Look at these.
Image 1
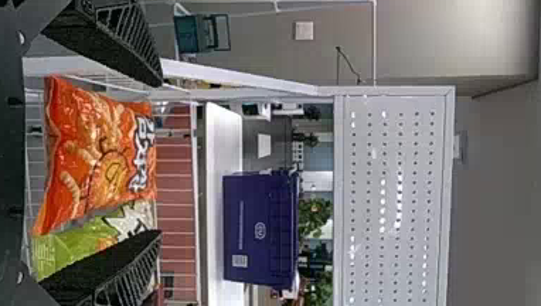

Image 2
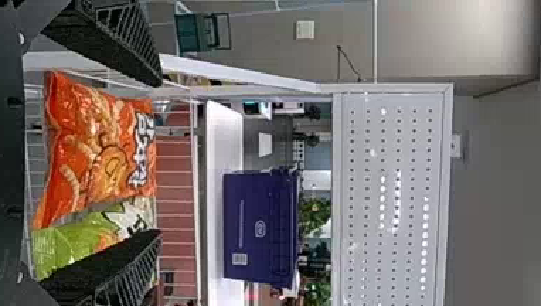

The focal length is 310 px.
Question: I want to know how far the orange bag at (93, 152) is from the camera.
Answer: Approximately 1.1 ft

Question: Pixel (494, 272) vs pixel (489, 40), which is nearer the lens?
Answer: Pixel (489, 40)

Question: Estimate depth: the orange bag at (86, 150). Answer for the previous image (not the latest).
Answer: Approximately 1.0 ft

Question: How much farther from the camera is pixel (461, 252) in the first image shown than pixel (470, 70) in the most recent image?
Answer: 2.9 ft

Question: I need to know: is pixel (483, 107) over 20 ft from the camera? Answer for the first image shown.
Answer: No

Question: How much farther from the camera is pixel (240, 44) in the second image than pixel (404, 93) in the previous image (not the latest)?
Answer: 5.8 ft

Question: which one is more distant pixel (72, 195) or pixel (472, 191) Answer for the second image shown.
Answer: Pixel (472, 191)

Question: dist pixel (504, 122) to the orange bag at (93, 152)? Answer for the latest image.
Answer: Approximately 9.3 ft

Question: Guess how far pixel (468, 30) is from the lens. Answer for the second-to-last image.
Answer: Approximately 6.6 ft

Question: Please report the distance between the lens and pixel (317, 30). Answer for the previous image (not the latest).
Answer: Approximately 7.1 ft

